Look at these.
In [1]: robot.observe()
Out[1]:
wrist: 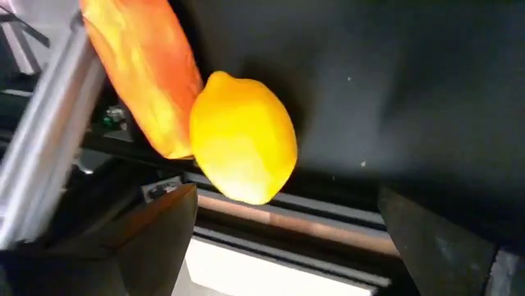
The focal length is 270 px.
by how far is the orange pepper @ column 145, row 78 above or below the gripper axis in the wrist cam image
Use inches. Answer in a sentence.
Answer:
The orange pepper @ column 145, row 78 is 1.7 inches up.
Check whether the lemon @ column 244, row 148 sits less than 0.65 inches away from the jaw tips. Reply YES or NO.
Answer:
NO
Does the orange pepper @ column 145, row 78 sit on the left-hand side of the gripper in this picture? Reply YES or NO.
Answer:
YES
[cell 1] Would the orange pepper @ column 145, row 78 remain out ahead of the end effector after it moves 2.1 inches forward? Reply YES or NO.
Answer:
NO
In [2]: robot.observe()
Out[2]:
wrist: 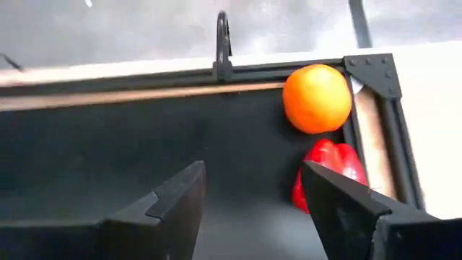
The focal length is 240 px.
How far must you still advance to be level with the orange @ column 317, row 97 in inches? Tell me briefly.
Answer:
Still 5.6 inches.
